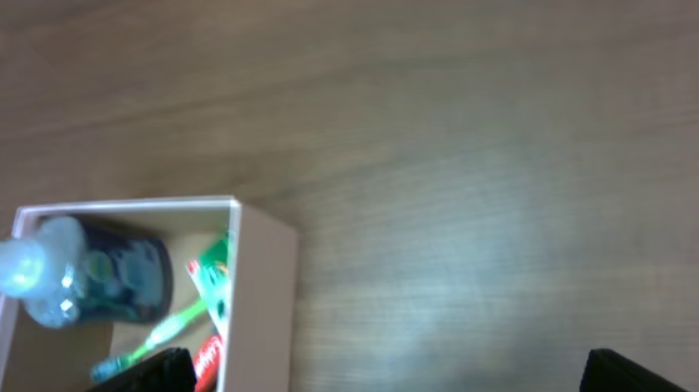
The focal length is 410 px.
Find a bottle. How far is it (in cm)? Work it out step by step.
Position in the image: (86, 274)
Edges: (77, 219), (77, 322)
Size in the image = 322 - 219 = 103 px
Actual size ~ 7.6 cm
Distance = focal length * actual size / size in the image = 410 * 7.6 / 103 = 30.3 cm
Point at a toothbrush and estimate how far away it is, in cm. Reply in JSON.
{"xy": [180, 319], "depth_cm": 34.8}
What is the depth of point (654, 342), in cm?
29.4
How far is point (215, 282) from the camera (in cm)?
34.2
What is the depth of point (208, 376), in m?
0.336
